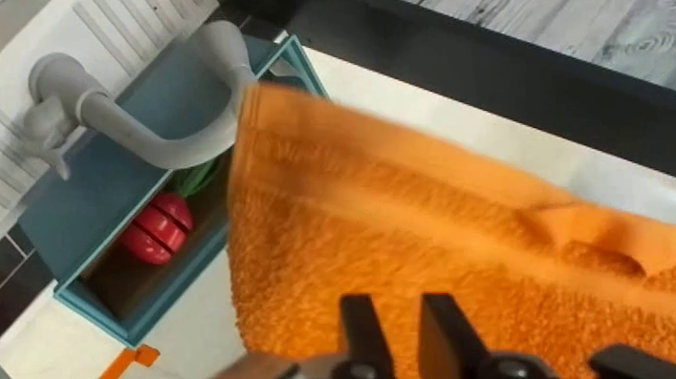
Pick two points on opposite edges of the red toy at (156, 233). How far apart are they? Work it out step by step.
Actual span ~ 6.1 cm
Edge pixels: (136, 257), (184, 201)
Span in pixels = sqrt((184 - 136)**2 + (257 - 201)**2) = 74 px
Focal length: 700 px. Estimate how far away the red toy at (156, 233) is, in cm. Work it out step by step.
Depth = focal length * actual span / span in pixels = 700 * 6.1 / 74 = 57.7 cm
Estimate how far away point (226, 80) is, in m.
0.529
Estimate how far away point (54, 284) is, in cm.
55.6
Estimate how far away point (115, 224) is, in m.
0.523
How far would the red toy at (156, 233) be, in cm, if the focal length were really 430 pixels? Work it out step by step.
Depth = focal length * actual span / span in pixels = 430 * 6.1 / 74 = 35.4 cm
